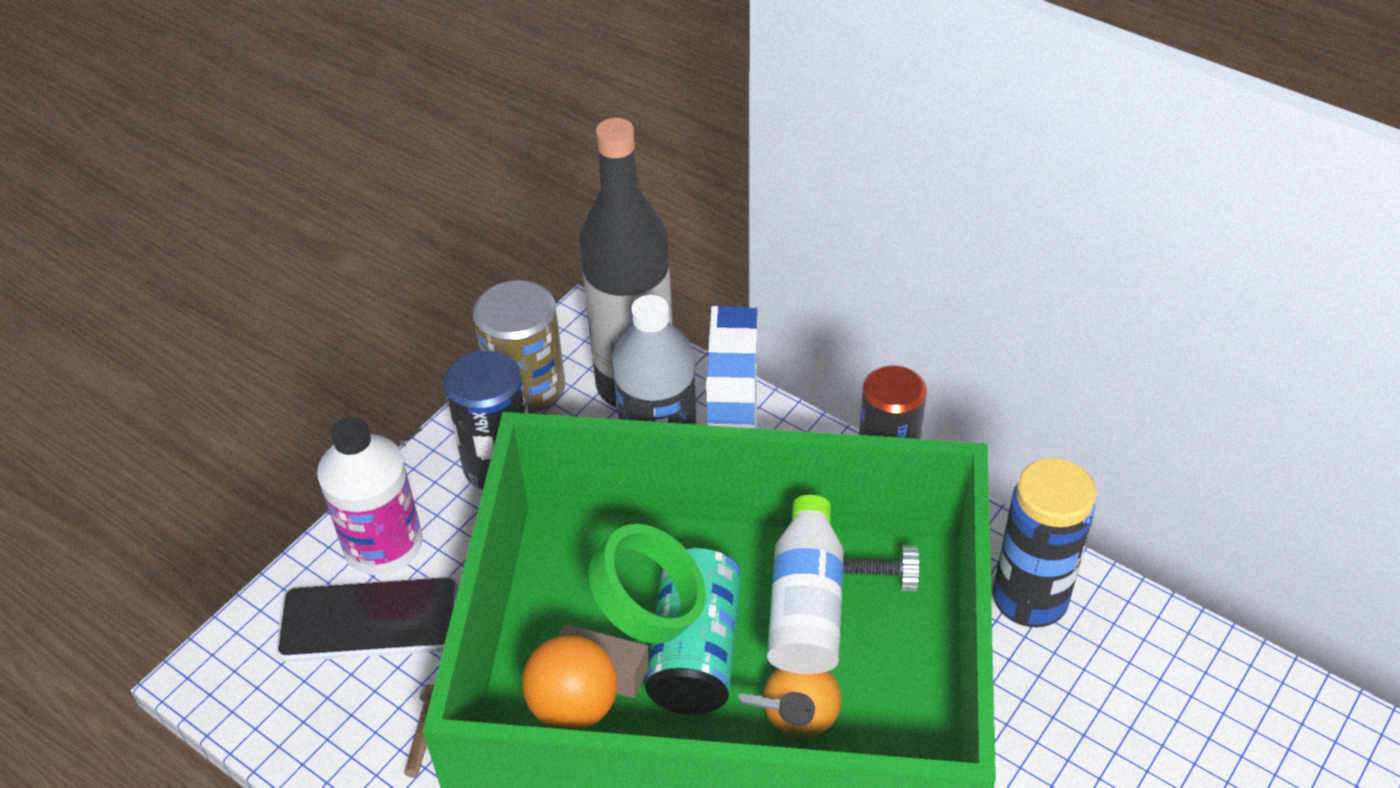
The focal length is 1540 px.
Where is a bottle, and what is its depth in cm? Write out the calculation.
Position in the image: (806, 591)
Opposite edges: (802, 673), (812, 495)
Apparent span = sqrt((812 - 802)^2 + (673 - 495)^2) = 178 px
True span ≈ 14.1 cm
Distance from the camera = focal length * true span / apparent span = 1540 * 14.1 / 178 = 122.0 cm
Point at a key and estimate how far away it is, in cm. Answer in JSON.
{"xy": [786, 706], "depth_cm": 115.5}
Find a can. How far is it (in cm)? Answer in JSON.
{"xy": [524, 337], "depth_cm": 136.1}
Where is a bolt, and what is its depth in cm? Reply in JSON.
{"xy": [889, 567], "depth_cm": 128.4}
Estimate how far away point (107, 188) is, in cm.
294.5
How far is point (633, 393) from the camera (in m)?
1.300
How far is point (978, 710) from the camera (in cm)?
108.8
